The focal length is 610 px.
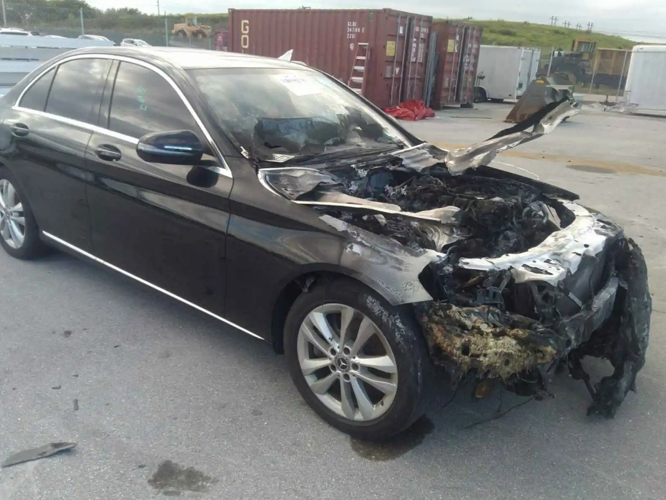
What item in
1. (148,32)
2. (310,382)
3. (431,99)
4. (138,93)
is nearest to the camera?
(310,382)

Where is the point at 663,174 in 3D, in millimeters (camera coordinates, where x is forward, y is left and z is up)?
(10119, -5451, 1244)

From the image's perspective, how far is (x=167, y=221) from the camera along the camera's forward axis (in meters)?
3.51

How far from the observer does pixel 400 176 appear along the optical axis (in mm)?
3838

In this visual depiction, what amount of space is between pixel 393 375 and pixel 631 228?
4990 millimetres

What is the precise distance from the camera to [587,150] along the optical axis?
12.8 m

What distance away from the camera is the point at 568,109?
3.75 metres

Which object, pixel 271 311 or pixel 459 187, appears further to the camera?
pixel 459 187

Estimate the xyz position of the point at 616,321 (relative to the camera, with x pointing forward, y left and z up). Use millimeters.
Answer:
(3321, -1540, -388)

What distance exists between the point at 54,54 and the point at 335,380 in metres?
18.6

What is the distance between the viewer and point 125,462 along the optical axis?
2.69m

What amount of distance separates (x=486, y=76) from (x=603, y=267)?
2488 centimetres

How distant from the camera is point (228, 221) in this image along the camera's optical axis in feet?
10.6

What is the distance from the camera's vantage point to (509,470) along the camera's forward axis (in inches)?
110

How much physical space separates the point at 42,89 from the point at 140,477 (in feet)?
10.7

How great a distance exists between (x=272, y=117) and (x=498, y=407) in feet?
6.94

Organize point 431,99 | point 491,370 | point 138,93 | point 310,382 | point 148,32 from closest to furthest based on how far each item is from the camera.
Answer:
point 491,370 → point 310,382 → point 138,93 → point 431,99 → point 148,32

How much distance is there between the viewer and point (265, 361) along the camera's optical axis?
142 inches

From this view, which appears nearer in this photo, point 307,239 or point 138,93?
point 307,239

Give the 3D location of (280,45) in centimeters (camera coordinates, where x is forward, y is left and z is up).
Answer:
(1856, 162, 627)

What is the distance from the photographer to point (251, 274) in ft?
10.4

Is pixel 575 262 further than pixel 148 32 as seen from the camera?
No

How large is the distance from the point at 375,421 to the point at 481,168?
2.06 meters
